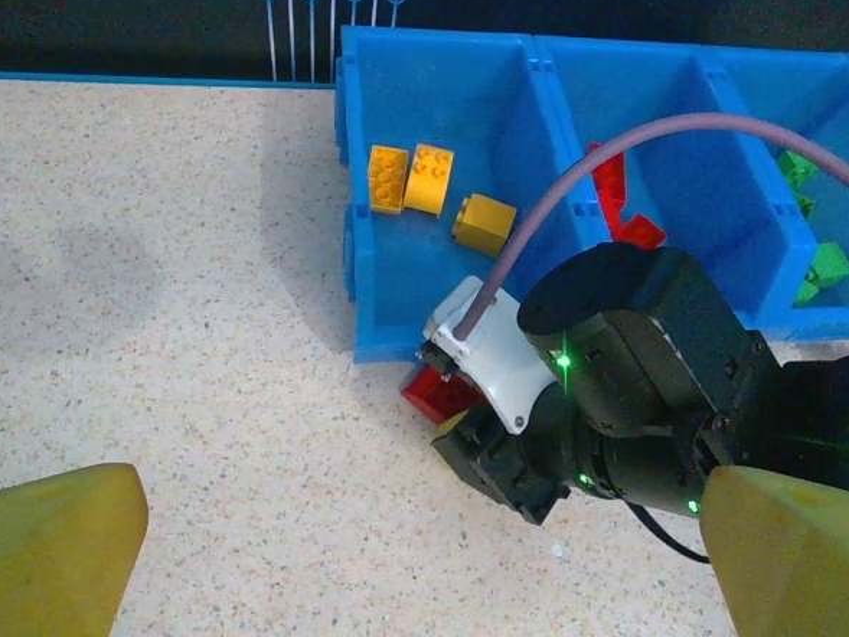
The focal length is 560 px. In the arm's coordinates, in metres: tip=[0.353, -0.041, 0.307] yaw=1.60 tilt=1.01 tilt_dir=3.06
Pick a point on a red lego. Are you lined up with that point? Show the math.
Red lego: pixel (436, 398)
Going straight down, the gripper lands at: (340, 582)
Gap right in the image ≈ 0.056 m
Gap up in the image ≈ 0.114 m
Image right, in the arm's axes = (cos(yaw), sin(yaw)) = (cos(1.60), sin(1.60)) = (-0.029, 1.000)
Image up, in the arm's axes = (-sin(yaw), cos(yaw)) = (-1.000, -0.029)
Move = gap right · image right + gap up · image up = 0.056 · (-0.029, 1.000) + 0.114 · (-1.000, -0.029) = (-0.116, 0.053) m
Target = tip + move = (0.353, -0.041) + (-0.116, 0.053) = (0.237, 0.012) m
Distance to move = √((-0.116)² + 0.053²) = 0.128 m
Lined up (within 0.02 m)? 0.128 ≥ 0.02, so no
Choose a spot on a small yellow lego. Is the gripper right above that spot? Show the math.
Small yellow lego: pixel (388, 162)
Going straight down, the gripper lands at: (340, 582)
Gap right in the image ≈ 0.015 m
Gap up in the image ≈ 0.316 m
Image right, in the arm's axes = (cos(yaw), sin(yaw)) = (cos(1.60), sin(1.60)) = (-0.029, 1.000)
Image up, in the arm's axes = (-sin(yaw), cos(yaw)) = (-1.000, -0.029)
Move = gap right · image right + gap up · image up = 0.015 · (-0.029, 1.000) + 0.316 · (-1.000, -0.029) = (-0.316, 0.006) m
Target = tip + move = (0.353, -0.041) + (-0.316, 0.006) = (0.037, -0.035) m
Distance to move = √((-0.316)² + 0.006²) = 0.316 m
Lined up (within 0.02 m)? 0.316 ≥ 0.02, so no
